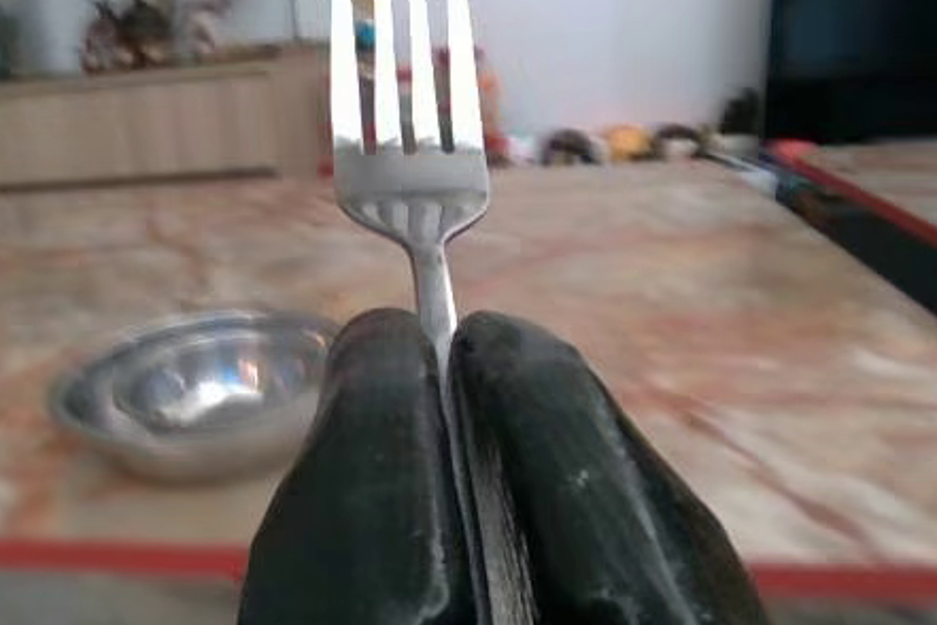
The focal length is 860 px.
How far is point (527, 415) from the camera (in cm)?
7.2
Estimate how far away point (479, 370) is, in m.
0.08
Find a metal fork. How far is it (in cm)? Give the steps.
Pixel: (409, 183)
Endpoints: (333, 174), (486, 160)
Size in pixels = √((486 − 333)² + (174 − 160)²) = 154 px
Physical size ≈ 2.3 cm
Distance = focal length × physical size ÷ size in pixels = 860 × 2.3 ÷ 154 = 12.8 cm
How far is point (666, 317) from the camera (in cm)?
60.3
